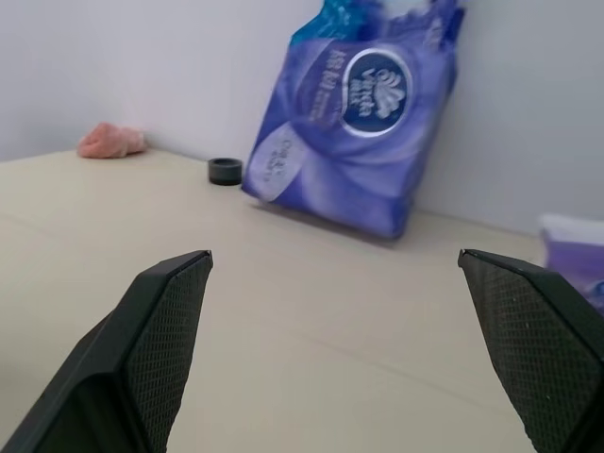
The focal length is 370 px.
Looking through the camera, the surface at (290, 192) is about 20.3in away.
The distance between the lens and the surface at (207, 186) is 24.5in.
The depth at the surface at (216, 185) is 25.0in.
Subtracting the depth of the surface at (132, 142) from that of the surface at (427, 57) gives -11.0in.
